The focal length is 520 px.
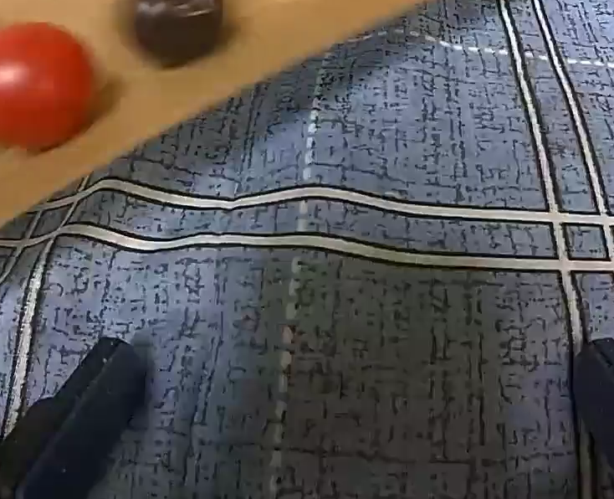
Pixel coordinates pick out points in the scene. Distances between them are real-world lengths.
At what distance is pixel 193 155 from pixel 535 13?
0.143 meters

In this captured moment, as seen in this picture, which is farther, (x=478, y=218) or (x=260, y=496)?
(x=478, y=218)

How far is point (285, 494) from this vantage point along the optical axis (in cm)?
10.0

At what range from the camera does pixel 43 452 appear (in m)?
0.073

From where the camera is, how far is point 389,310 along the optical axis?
0.120 meters

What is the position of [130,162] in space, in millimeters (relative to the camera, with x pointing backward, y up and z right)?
(-148, 25, -54)

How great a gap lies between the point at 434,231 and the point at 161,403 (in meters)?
0.079

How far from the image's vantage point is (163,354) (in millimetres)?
117

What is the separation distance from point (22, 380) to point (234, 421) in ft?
0.190

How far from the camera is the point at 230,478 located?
4.03 inches

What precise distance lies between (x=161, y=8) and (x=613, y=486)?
0.501ft

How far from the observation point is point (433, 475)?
100 millimetres

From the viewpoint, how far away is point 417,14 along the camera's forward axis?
17.4 cm

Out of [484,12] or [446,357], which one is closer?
[446,357]

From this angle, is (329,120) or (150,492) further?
(329,120)

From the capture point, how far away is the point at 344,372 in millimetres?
113

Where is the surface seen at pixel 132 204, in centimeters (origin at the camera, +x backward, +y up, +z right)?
(-14.0, 1.2, -5.0)
